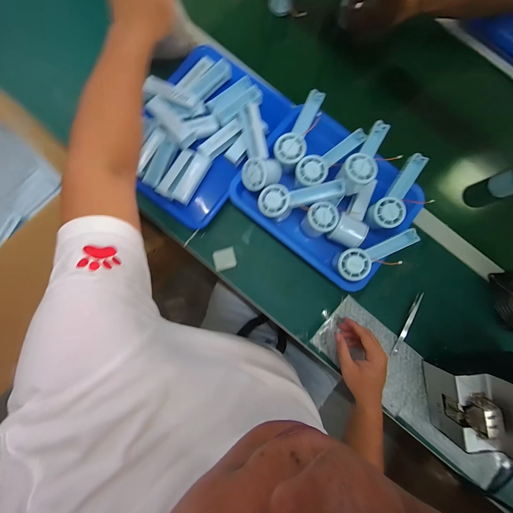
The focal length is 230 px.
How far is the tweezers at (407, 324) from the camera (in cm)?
45.9
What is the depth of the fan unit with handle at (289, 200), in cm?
41.9
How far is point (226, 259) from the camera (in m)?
0.45
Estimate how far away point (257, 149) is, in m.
0.40
